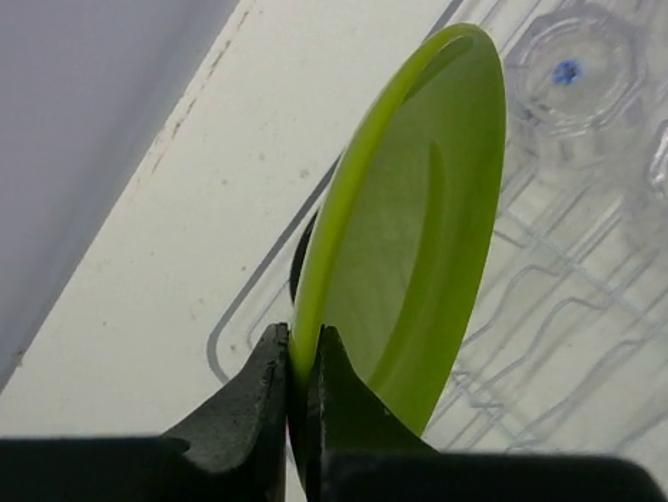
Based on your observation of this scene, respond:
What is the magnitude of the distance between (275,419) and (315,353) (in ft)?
0.103

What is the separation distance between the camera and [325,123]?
1.517 feet

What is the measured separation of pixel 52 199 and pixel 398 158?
466 millimetres

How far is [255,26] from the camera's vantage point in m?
0.502

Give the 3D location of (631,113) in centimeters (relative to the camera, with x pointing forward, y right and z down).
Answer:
(35.7, 19.0, -8.8)

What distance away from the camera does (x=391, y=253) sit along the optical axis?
0.628 ft

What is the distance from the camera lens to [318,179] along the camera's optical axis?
0.462m

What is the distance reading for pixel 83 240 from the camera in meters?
0.592

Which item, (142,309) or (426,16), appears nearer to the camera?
(426,16)

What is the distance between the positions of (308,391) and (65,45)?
1.497 ft

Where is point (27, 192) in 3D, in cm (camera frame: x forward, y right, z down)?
(51.6, -28.5, -5.4)

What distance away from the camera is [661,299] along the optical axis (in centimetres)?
34.2

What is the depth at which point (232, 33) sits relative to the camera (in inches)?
20.25

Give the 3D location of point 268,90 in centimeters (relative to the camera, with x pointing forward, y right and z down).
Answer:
(49.2, -5.8, -14.0)

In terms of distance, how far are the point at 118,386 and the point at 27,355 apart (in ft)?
0.488

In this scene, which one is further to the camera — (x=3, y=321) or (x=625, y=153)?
(x=3, y=321)

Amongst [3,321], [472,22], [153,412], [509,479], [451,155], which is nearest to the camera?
[509,479]

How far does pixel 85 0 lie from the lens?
1.448 ft

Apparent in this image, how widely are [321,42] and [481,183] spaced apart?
0.979 ft

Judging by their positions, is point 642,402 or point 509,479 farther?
point 642,402

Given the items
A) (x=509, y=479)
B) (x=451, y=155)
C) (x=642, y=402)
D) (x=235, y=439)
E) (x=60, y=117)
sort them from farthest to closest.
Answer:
(x=60, y=117) > (x=642, y=402) > (x=451, y=155) > (x=235, y=439) > (x=509, y=479)

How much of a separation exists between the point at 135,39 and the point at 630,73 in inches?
15.91

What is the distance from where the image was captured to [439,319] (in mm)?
221
